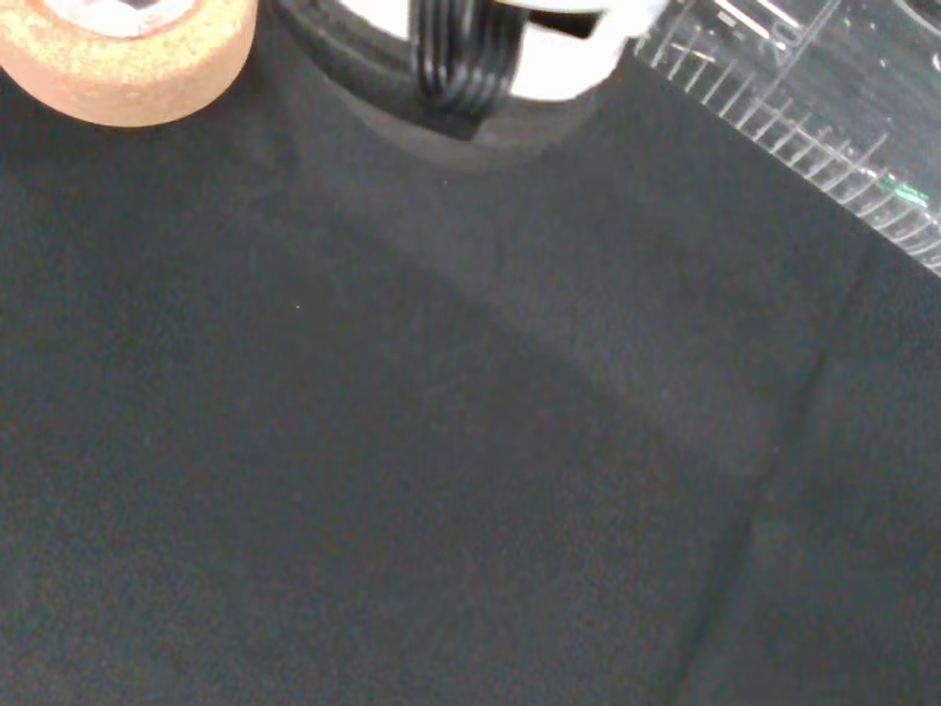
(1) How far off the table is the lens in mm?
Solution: 272 mm.
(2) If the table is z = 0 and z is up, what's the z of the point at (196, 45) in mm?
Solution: 29 mm.
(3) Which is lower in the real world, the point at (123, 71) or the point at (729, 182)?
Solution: The point at (729, 182).
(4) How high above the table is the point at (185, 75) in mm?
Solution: 26 mm.
